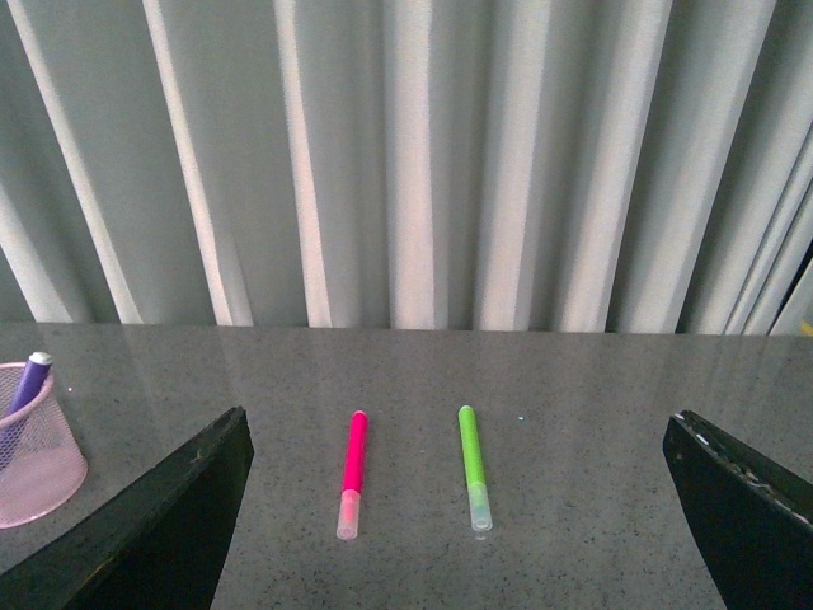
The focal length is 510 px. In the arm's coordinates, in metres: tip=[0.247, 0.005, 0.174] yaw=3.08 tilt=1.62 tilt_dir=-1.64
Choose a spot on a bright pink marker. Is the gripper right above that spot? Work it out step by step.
Bright pink marker: pixel (353, 464)
Going straight down, the gripper lands: below the image
Gap right in the image ~ -0.063 m
Gap up in the image ~ 0.253 m
Image right, in the arm's axes = (cos(yaw), sin(yaw)) = (cos(3.08), sin(3.08)) = (-0.998, 0.062)
Image up, in the arm's axes = (-sin(yaw), cos(yaw)) = (-0.062, -0.998)
Move = gap right * image right + gap up * image up = -0.063 * (-0.998, 0.062) + 0.253 * (-0.062, -0.998) = (0.047, -0.256) m
Target = tip + move = (0.247, 0.005) + (0.047, -0.256) = (0.294, -0.251) m
Distance to move = sqrt(0.047**2 + (-0.256)**2) = 0.260 m
Lined up (within 0.02 m)? 0.260 >= 0.02, so no
